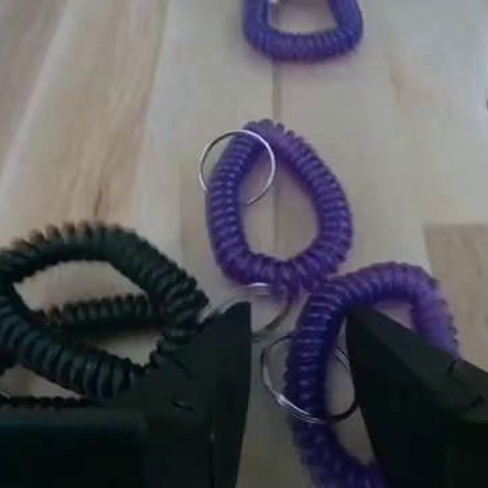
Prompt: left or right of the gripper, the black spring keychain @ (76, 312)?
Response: left

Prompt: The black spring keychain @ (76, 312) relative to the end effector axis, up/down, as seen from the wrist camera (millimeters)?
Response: up 4

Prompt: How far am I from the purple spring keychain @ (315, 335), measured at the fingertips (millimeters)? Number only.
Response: 6

